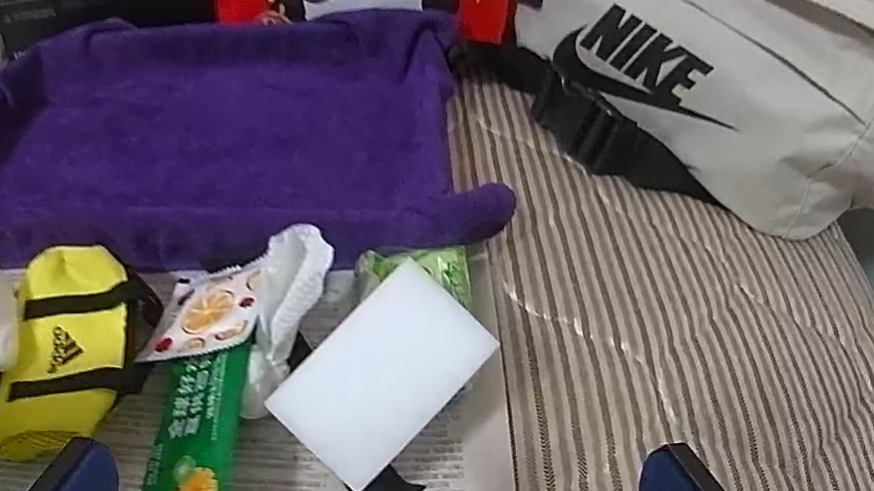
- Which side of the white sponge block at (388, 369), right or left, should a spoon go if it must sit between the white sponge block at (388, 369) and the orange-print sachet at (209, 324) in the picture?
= left
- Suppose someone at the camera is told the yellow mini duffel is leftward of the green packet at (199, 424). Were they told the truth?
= yes
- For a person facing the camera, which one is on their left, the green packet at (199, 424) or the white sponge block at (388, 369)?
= the white sponge block
